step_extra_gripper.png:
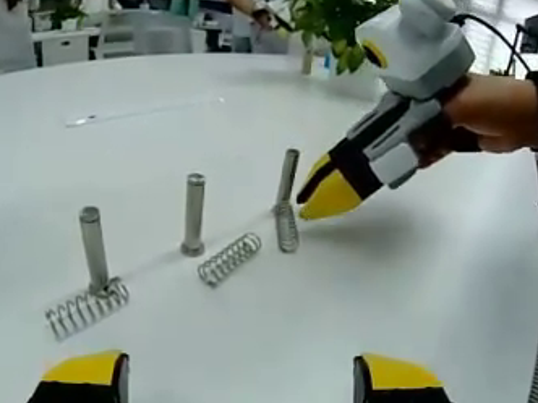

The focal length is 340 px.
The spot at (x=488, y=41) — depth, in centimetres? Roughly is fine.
394 cm
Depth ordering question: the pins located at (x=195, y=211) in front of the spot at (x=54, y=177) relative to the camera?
yes
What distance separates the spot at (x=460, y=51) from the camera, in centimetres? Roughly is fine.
20 cm
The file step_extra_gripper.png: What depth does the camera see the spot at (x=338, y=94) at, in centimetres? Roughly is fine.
85 cm
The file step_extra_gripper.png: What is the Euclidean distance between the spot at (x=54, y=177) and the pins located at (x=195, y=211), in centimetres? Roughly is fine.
18 cm
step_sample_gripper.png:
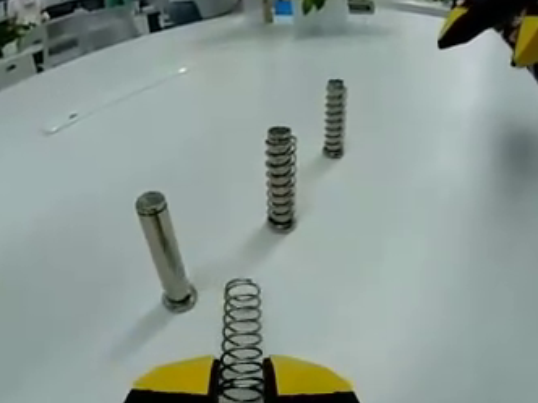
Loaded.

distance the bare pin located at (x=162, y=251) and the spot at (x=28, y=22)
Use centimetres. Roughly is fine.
455 cm
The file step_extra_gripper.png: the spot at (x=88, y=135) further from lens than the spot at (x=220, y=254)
yes
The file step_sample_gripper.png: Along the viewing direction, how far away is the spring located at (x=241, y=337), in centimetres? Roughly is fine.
14 cm
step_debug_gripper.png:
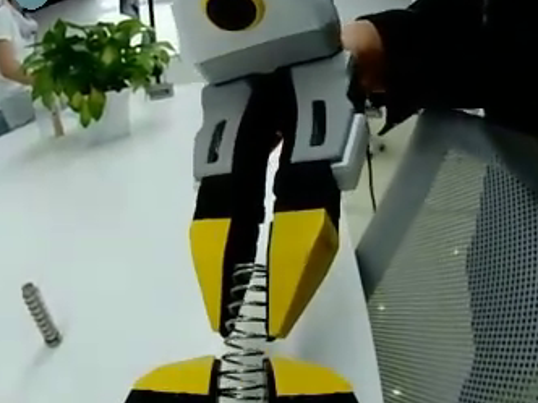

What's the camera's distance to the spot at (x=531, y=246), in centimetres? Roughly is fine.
16 cm
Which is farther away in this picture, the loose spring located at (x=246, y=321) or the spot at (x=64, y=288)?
the spot at (x=64, y=288)
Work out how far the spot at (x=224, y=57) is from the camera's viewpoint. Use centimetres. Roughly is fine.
16 cm
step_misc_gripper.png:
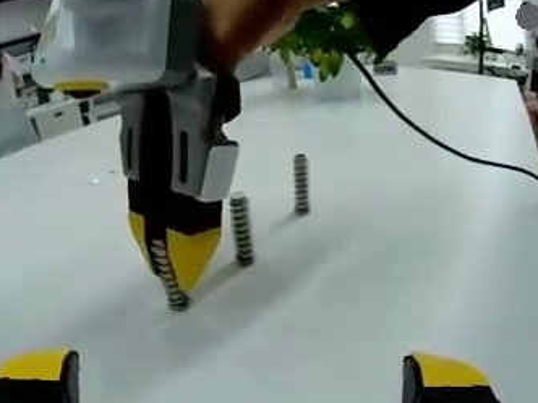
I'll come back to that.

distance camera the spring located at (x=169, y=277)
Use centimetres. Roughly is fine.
21 cm
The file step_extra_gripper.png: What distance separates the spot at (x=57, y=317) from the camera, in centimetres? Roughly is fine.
16 cm
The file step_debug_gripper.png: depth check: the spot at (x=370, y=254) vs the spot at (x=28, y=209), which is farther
the spot at (x=28, y=209)
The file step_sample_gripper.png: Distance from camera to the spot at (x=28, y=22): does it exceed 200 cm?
yes
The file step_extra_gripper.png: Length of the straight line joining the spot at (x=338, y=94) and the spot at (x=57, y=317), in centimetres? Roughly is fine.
83 cm
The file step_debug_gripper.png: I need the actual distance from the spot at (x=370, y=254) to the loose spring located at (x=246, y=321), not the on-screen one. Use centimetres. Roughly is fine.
23 cm
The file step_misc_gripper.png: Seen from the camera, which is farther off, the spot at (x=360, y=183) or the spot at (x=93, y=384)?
the spot at (x=360, y=183)
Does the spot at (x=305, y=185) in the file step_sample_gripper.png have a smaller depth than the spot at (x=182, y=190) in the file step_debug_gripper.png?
yes
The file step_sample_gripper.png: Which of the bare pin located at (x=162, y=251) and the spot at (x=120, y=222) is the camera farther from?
the spot at (x=120, y=222)
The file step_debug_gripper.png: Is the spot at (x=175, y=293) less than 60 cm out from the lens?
yes
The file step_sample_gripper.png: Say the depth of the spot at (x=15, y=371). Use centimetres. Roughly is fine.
11 cm
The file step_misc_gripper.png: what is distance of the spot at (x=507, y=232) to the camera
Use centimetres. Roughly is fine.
26 cm
